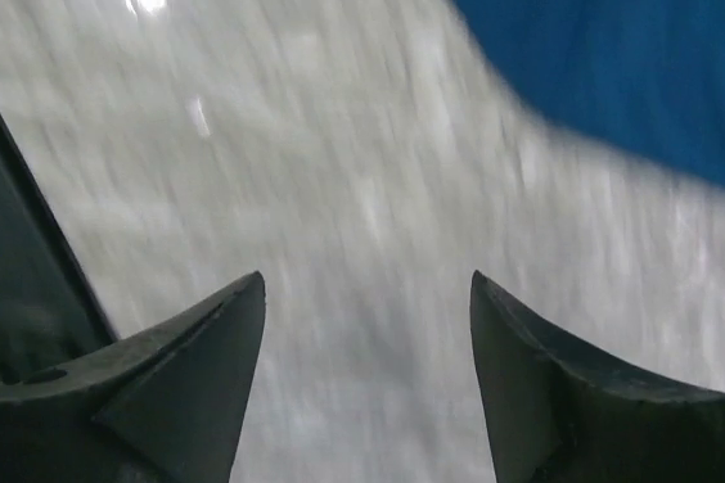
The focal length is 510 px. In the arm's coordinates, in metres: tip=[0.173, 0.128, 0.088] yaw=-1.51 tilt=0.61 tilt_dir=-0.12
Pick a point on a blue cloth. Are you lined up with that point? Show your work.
Blue cloth: pixel (636, 27)
Where the gripper would land if lowered vertically: (350, 213)
Error right in the picture ≈ 0.127 m
Error up in the picture ≈ 0.080 m
Picture right, in the arm's axes = (cos(yaw), sin(yaw)) = (cos(-1.51), sin(-1.51)) = (0.061, -0.998)
Picture up, in the arm's axes = (-sin(yaw), cos(yaw)) = (0.998, 0.061)
Move = error right · picture right + error up · picture up = 0.127 · (0.061, -0.998) + 0.080 · (0.998, 0.061) = (0.088, -0.122) m
Goal = tip + move = (0.173, 0.128) + (0.088, -0.122) = (0.261, 0.006) m
Length of the move = √(0.088² + (-0.122)²) = 0.150 m
Lined up (within 0.02 m)? 0.150 ≥ 0.02, so no
